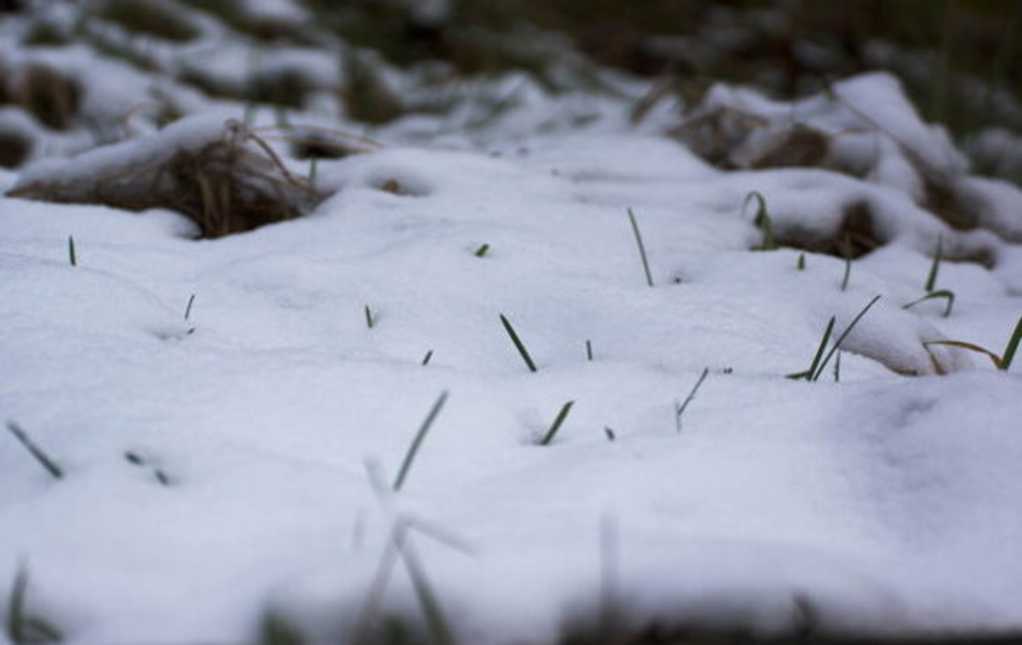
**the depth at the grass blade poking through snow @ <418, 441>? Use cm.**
roughly 46.7 cm

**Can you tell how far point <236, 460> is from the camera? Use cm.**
roughly 46.3 cm

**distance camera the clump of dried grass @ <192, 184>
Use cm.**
roughly 73.7 cm

